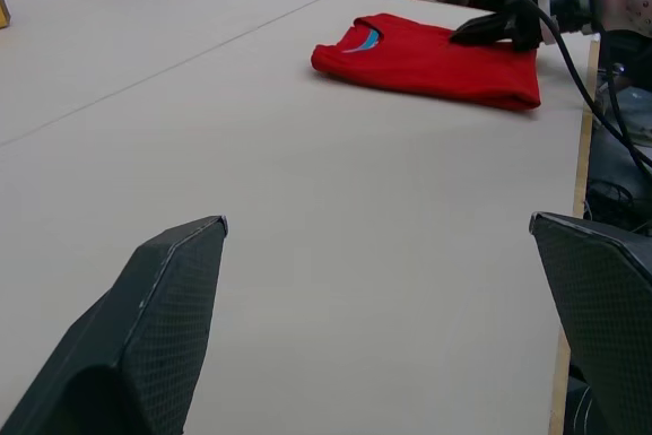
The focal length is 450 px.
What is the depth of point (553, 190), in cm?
31.0
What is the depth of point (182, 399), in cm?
7.2
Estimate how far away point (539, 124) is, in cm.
38.5
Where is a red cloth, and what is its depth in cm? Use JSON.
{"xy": [389, 52], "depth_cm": 48.3}
